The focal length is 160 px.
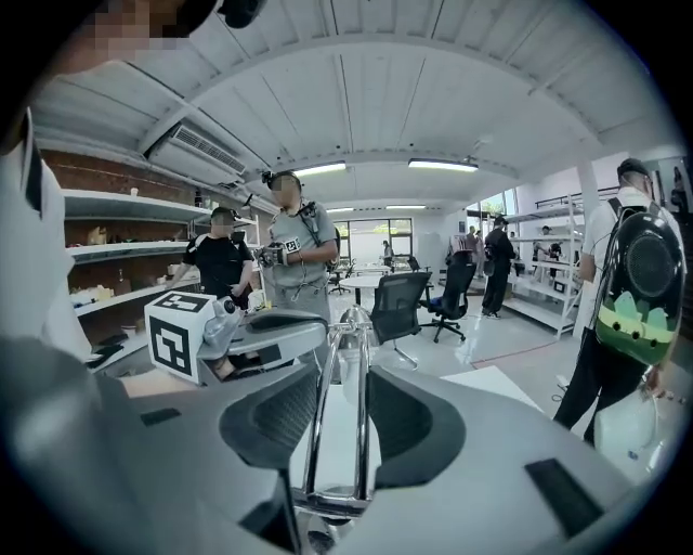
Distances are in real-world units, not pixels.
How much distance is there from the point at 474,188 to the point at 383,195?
90.46 inches

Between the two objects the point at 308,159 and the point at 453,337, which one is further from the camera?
the point at 308,159

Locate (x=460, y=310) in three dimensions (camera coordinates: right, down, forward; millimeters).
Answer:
(1452, 353, 1771)

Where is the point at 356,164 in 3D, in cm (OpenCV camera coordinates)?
(21.4, -192.6, 234.0)

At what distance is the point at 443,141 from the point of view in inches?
70.71

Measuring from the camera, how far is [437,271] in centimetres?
515.5

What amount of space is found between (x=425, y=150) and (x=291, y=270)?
2.875 metres

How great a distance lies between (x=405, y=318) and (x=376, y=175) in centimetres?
292.7

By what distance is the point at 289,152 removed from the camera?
2.117m

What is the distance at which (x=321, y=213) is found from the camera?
3.261ft

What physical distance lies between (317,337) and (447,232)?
6.010 meters

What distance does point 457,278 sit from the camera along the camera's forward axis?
1658mm

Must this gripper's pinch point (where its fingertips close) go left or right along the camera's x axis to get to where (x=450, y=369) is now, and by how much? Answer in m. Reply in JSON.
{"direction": "right", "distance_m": 1.136}

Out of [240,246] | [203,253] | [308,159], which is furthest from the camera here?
[308,159]

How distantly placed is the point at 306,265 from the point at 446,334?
2159mm

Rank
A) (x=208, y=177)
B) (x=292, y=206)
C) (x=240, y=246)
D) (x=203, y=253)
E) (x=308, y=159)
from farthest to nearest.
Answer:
(x=308, y=159) → (x=208, y=177) → (x=240, y=246) → (x=203, y=253) → (x=292, y=206)

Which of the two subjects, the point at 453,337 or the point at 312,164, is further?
the point at 312,164

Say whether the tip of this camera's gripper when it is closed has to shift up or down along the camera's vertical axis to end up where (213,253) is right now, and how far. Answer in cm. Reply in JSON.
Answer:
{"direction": "up", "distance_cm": 30.5}

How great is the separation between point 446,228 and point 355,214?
306.0 centimetres

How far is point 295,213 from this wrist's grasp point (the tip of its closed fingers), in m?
1.069

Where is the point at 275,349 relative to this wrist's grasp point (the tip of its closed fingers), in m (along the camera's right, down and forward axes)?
(-0.061, 0.015, 0.045)

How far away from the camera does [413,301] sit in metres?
1.354

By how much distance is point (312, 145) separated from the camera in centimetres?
203.1

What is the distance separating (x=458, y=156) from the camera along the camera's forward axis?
210.5 centimetres

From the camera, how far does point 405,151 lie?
7.158 feet

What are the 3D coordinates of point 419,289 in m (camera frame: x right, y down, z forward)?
(0.632, 0.066, 1.293)

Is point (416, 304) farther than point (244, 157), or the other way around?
point (244, 157)
